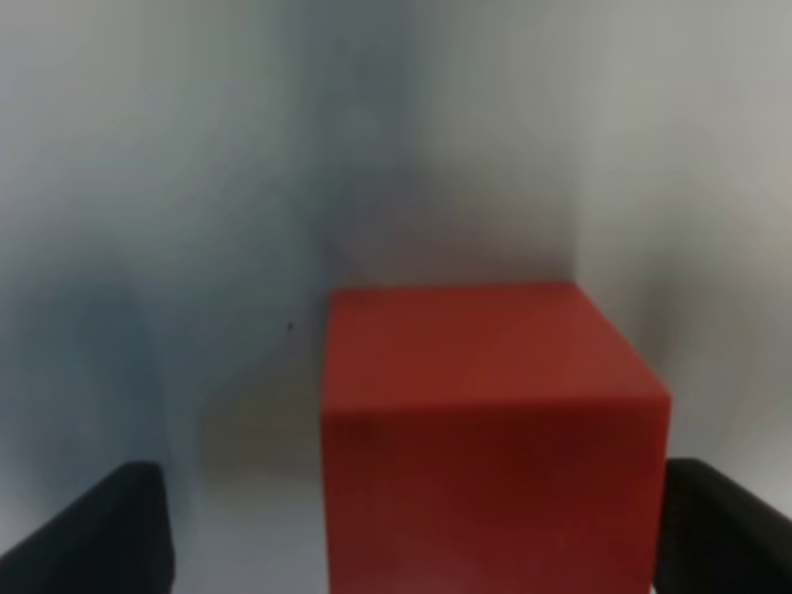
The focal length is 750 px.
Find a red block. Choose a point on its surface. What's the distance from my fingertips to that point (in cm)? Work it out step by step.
Where the fingertips would meet: at (423, 484), depth ≈ 12.4 cm
Red block: at (496, 421), depth ≈ 8.5 cm
Forward = object depth - fingertip depth = 8.5 - 12.4 = -3.9 cm
Right of the fingertips ≈ 0.7 cm
Down from the fingertips ≈ -1.7 cm
Total distance = sqrt(forward^2 + right^2 + down^2) = sqrt((-3.9)^2 + 0.7^2 + (-1.7)^2) = 4.3 cm
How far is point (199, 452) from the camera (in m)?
0.13
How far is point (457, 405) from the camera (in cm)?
8.4
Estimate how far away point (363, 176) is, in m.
0.11
